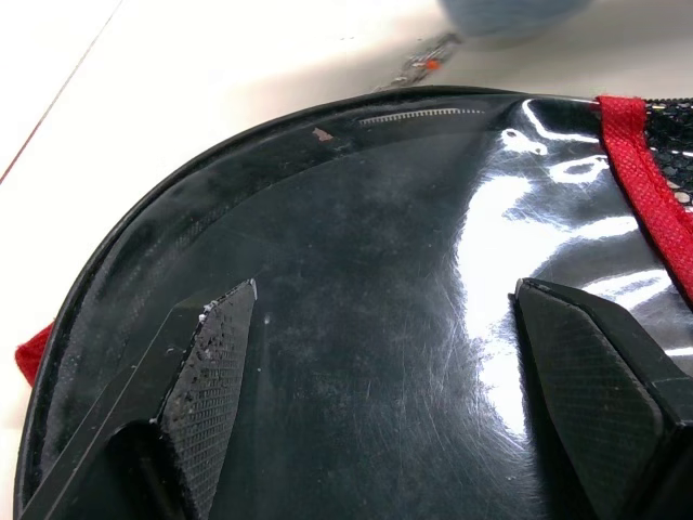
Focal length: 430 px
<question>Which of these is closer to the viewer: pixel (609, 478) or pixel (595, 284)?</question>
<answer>pixel (609, 478)</answer>
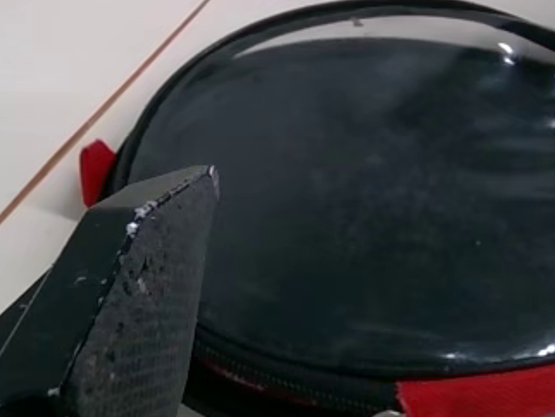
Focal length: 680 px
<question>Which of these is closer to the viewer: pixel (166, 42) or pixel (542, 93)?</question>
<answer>pixel (542, 93)</answer>
